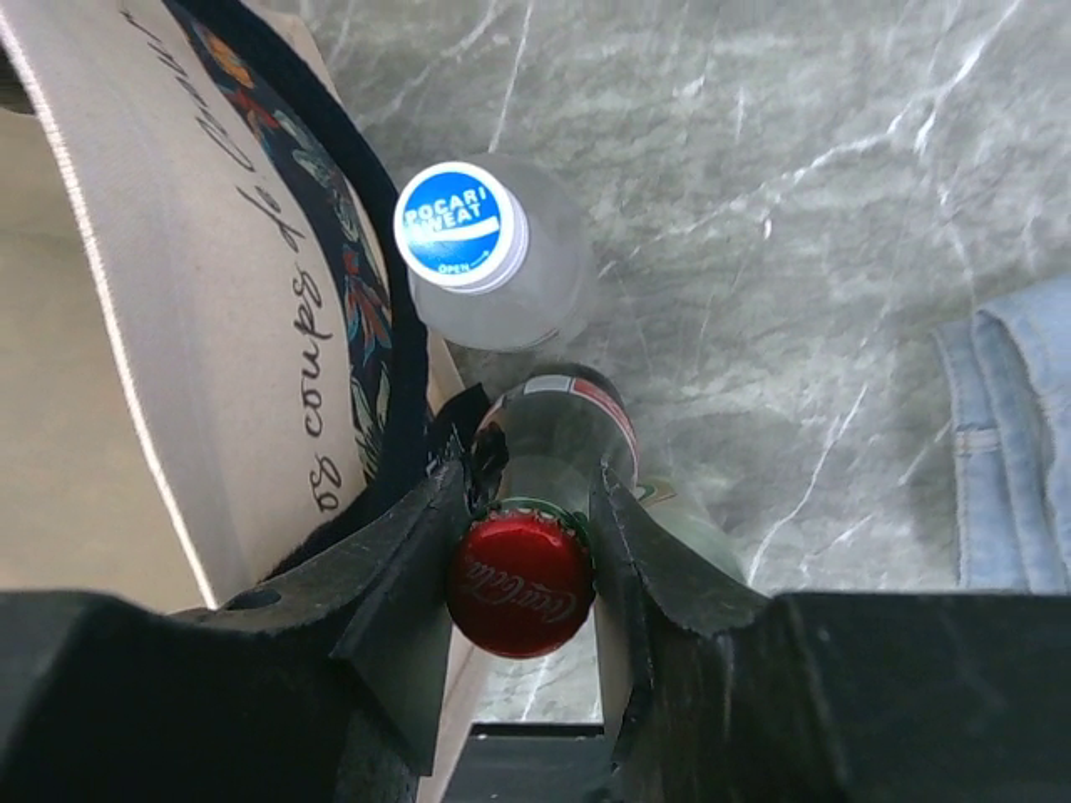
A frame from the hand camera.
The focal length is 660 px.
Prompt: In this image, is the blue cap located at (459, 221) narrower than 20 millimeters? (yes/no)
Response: no

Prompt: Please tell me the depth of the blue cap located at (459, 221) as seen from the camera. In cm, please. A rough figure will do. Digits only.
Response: 16

